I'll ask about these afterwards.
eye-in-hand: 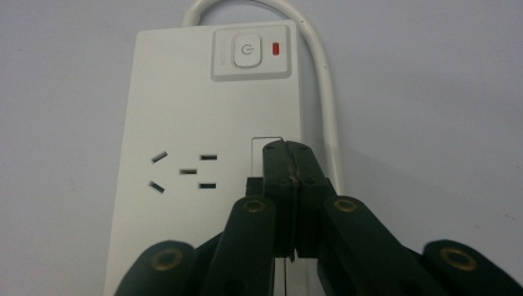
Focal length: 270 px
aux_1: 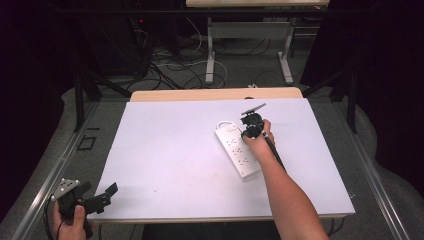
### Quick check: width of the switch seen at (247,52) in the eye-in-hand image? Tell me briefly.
Roughly 1.3 centimetres.

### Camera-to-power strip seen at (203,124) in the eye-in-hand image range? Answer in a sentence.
I'd estimate 12.4 centimetres.

